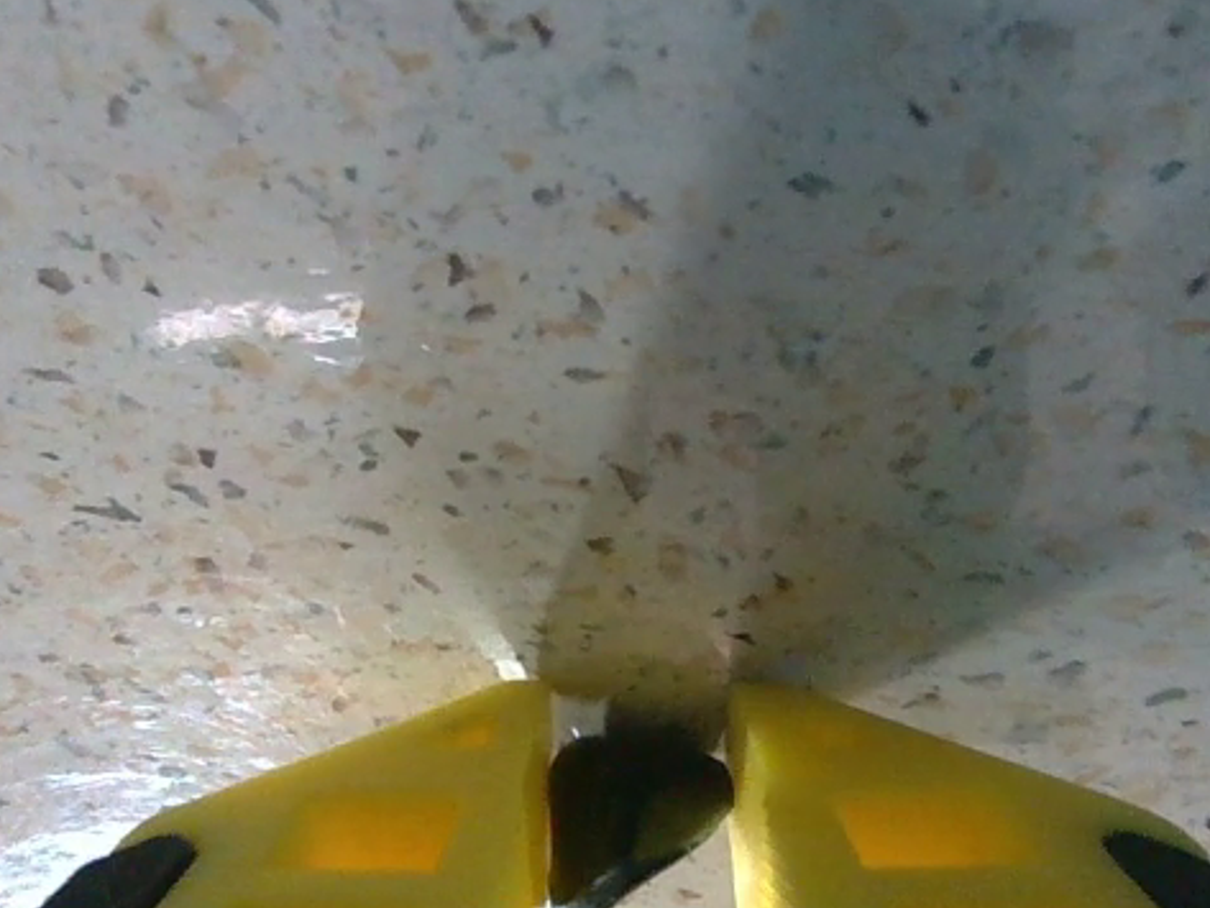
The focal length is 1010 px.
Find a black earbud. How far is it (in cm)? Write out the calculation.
Location: (628, 812)
Edge pixels: (566, 747), (659, 873)
Span in the image = √((659 - 566)² + (873 - 747)²) = 157 px
Physical span ≈ 1.4 cm
Depth = focal length · physical span / span in the image = 1010 · 1.4 / 157 = 9.0 cm
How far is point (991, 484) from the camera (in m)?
0.074
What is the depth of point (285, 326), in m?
0.071
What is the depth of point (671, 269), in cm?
6.6
